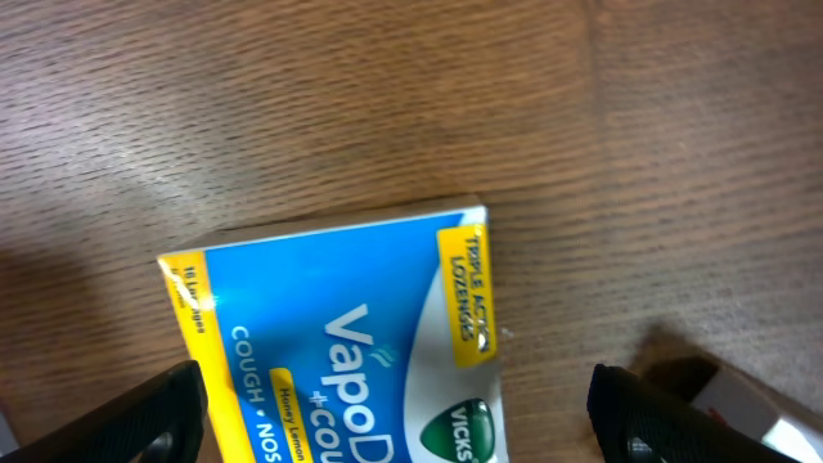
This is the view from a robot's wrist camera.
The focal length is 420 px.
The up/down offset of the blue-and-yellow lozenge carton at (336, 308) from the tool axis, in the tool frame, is 1.3 cm up.
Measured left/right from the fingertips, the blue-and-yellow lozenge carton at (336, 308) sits 1.7 cm left.
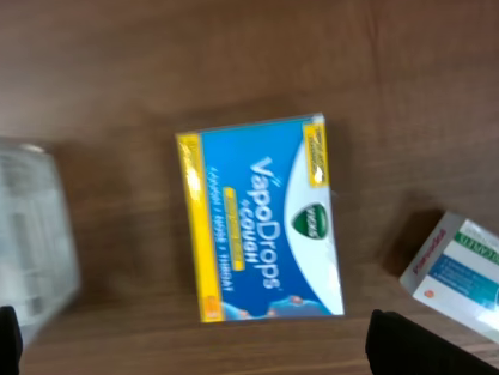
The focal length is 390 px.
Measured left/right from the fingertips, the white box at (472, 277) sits 14.0 cm right.
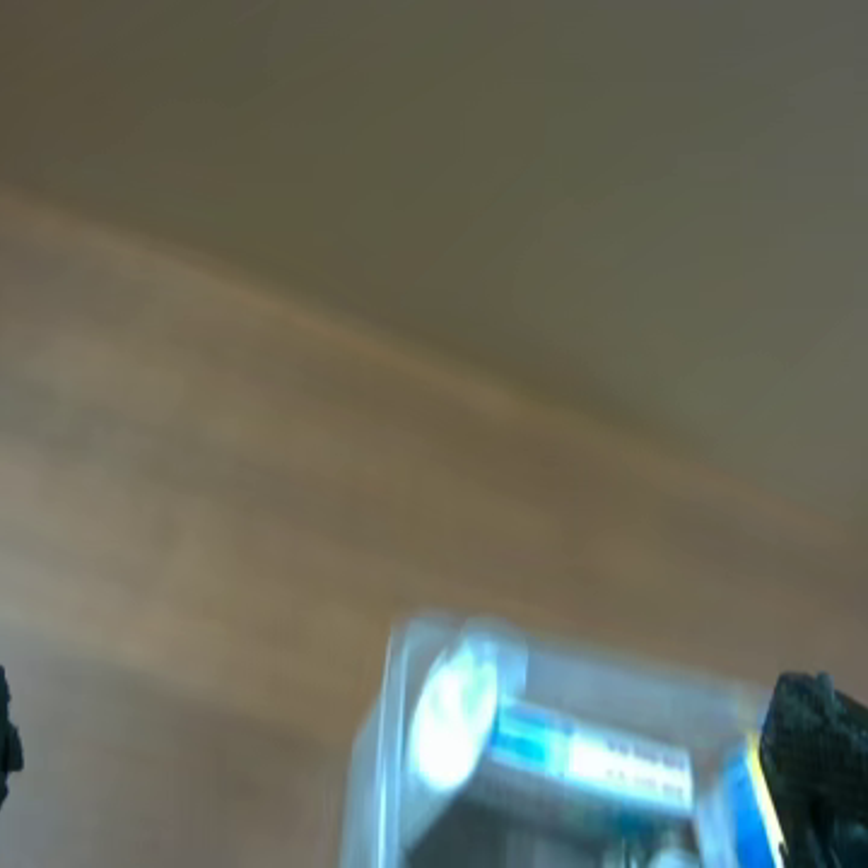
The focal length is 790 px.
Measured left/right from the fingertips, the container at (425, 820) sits 1.5 cm right.
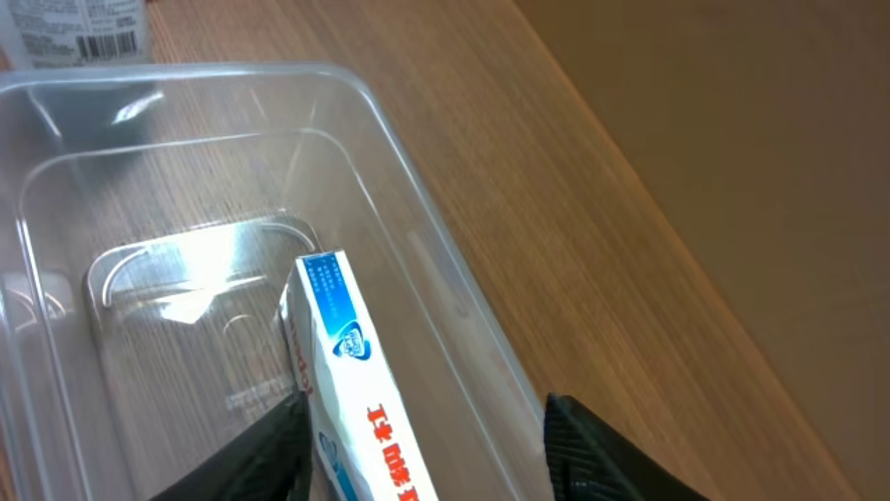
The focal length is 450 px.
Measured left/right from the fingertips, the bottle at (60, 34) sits 18.0 cm left.
